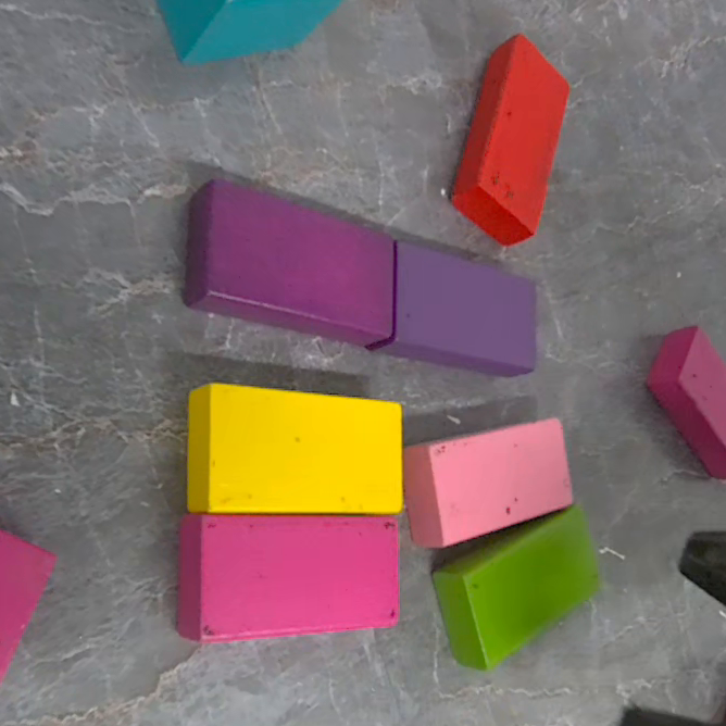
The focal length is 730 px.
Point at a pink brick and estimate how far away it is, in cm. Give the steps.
Pixel: (489, 482)
Endpoints: (477, 434), (496, 529)
Size in pixels = sqrt((496 - 477)^2 + (529 - 434)^2) = 97 px
Real size ≈ 2.8 cm
Depth = focal length * real size / size in pixels = 730 * 2.8 / 97 = 21.1 cm
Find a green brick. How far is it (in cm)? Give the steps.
Pixel: (518, 586)
Endpoints: (497, 540), (542, 632)
Size in pixels = sqrt((542 - 497)^2 + (632 - 540)^2) = 102 px
Real size ≈ 3.3 cm
Depth = focal length * real size / size in pixels = 730 * 3.3 / 102 = 23.6 cm
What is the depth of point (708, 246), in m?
0.33
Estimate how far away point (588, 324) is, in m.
0.28
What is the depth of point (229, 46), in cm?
19.7
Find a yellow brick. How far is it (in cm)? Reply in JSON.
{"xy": [301, 454], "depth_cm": 19.1}
